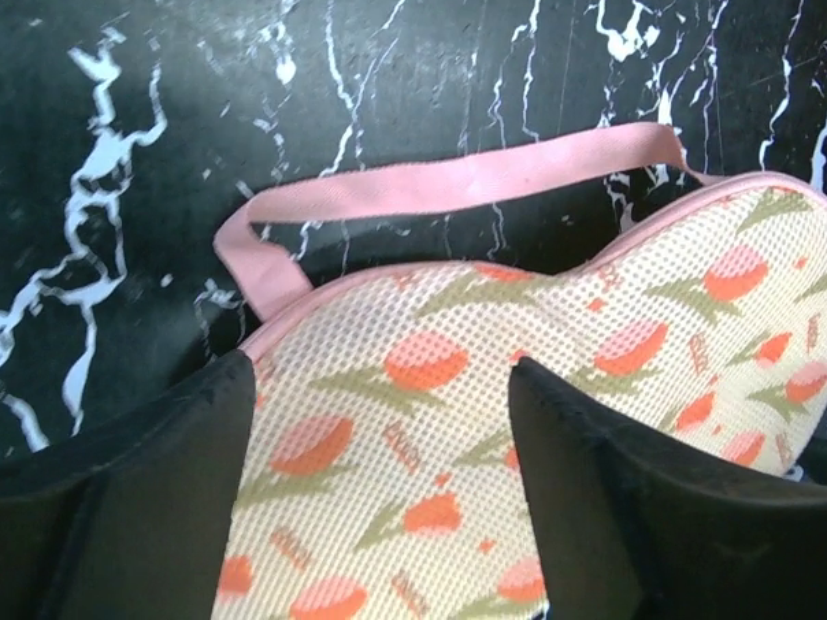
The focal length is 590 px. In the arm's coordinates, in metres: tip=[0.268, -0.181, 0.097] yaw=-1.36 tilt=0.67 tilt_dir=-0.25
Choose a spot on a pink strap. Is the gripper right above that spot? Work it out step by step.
Pink strap: pixel (437, 188)
Going straight down, the gripper lands at: (331, 311)
Offset right in the image ≈ 0.050 m
Offset up in the image ≈ 0.035 m
Image right, in the arm's axes = (cos(yaw), sin(yaw)) = (cos(-1.36), sin(-1.36)) = (0.209, -0.978)
Image up, in the arm's axes = (-sin(yaw), cos(yaw)) = (0.978, 0.209)
Move = offset right × image right + offset up × image up = 0.050 × (0.209, -0.978) + 0.035 × (0.978, 0.209) = (0.045, -0.042) m
Target = tip + move = (0.268, -0.181) + (0.045, -0.042) = (0.313, -0.223) m
Distance to move = √(0.045² + (-0.042)²) = 0.062 m
Lined up (within 0.02 m)? 0.062 ≥ 0.02, so no
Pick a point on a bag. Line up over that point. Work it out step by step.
Bag: pixel (696, 326)
Going straight down, the gripper lands at: (331, 311)
Offset right in the image ≈ 0.132 m
Offset up in the image ≈ -0.013 m
Image right, in the arm's axes = (cos(yaw), sin(yaw)) = (cos(-1.36), sin(-1.36)) = (0.209, -0.978)
Image up, in the arm's axes = (-sin(yaw), cos(yaw)) = (0.978, 0.209)
Move = offset right × image right + offset up × image up = 0.132 × (0.209, -0.978) + (-0.013) × (0.978, 0.209) = (0.015, -0.132) m
Target = tip + move = (0.268, -0.181) + (0.015, -0.132) = (0.283, -0.313) m
Distance to move = √(0.015² + (-0.132)²) = 0.133 m
Already lined up (within 0.02 m)? 0.133 ≥ 0.02, so no
